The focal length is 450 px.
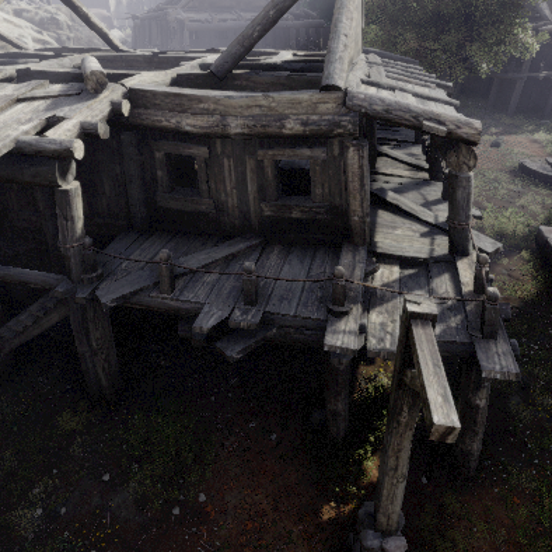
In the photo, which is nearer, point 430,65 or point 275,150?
point 275,150

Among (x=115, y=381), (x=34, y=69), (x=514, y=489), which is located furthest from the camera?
(x=34, y=69)

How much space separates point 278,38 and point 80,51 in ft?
75.1

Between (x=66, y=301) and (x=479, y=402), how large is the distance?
7.42m

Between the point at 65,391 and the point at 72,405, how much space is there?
45cm

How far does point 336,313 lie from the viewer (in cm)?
740

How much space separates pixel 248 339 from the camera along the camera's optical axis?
748 centimetres

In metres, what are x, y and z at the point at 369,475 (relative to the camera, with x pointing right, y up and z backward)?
(1.64, -3.47, -8.51)

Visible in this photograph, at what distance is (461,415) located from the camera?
7.77 metres

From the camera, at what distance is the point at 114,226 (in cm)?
1014

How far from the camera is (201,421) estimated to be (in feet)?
30.4

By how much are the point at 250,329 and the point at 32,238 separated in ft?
22.0

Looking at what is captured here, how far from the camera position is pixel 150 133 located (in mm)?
9053

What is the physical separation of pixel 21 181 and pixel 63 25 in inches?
1175

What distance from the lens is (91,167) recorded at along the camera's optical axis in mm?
9619

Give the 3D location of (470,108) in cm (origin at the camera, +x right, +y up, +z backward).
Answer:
(1317, 1145, -2950)

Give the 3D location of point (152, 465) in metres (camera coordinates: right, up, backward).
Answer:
(-2.13, -3.18, -8.10)

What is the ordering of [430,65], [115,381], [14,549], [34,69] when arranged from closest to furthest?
[14,549]
[115,381]
[34,69]
[430,65]

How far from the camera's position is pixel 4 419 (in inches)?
358

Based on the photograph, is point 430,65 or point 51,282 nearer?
point 51,282

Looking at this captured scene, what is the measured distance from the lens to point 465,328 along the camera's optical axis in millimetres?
7271

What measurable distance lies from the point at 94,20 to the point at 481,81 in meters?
31.3
